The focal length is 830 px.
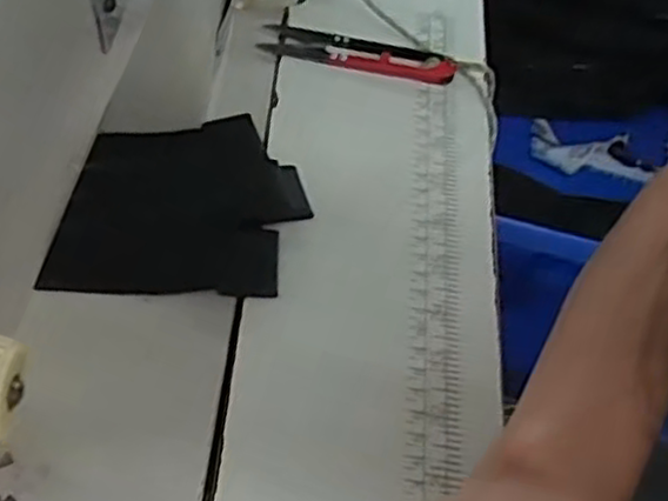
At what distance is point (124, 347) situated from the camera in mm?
332

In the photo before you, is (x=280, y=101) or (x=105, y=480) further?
(x=280, y=101)

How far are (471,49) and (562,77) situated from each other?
0.101m

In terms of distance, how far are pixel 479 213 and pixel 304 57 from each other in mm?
132

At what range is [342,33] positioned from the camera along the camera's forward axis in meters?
0.468

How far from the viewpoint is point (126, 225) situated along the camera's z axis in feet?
1.157

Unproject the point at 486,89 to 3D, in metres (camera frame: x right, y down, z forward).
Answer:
(0.082, -0.088, 0.468)

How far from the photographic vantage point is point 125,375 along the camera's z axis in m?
0.325

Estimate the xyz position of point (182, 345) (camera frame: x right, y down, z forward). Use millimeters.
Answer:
(-63, 39, 338)

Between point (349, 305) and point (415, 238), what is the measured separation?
52 millimetres

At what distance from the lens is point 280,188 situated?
0.390 metres

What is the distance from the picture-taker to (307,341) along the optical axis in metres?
0.353

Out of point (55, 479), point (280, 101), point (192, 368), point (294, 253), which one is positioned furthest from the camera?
point (280, 101)

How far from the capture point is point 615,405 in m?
0.324

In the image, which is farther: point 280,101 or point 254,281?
point 280,101

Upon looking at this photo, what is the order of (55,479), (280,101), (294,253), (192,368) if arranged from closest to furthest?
1. (55,479)
2. (192,368)
3. (294,253)
4. (280,101)

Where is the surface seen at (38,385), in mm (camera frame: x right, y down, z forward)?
(-116, 53, 314)

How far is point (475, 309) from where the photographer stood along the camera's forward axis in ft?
1.244

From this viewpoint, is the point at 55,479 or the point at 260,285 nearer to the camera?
the point at 55,479

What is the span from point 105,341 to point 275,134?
14.5 centimetres

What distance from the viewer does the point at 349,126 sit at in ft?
1.418

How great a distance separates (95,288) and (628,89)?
63.5cm

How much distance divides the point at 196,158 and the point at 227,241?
5.6 cm
